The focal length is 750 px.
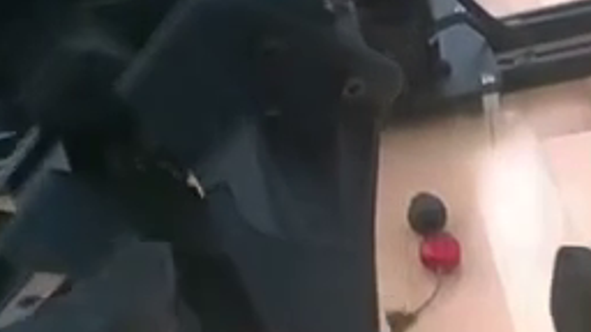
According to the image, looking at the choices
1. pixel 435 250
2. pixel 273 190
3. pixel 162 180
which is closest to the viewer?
pixel 273 190

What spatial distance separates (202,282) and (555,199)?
0.347m

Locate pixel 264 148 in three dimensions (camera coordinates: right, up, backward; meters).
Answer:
(-0.006, 0.003, -0.136)

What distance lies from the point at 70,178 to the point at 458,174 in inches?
14.36

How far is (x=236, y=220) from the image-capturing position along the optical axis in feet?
0.451

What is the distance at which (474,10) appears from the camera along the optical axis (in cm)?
55.7

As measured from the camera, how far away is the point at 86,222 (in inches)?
6.36

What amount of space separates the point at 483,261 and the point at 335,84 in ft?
0.986

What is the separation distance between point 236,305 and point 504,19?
0.493 m

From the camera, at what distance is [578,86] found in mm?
529

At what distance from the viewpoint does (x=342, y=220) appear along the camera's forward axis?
0.136m

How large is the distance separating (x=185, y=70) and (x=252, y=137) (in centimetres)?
1.8

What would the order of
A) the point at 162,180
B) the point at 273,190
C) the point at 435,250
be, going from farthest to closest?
the point at 435,250, the point at 162,180, the point at 273,190

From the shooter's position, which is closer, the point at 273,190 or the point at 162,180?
the point at 273,190

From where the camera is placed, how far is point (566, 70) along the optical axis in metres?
0.531

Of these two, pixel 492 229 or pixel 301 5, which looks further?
pixel 492 229

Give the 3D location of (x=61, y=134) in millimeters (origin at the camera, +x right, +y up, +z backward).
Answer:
(-51, 7, -161)

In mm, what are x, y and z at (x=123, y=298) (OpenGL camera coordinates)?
(-22, -17, -94)

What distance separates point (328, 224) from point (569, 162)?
37.5 centimetres

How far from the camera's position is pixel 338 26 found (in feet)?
0.485

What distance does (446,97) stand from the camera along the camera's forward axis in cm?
52.3

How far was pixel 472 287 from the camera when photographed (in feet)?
1.353
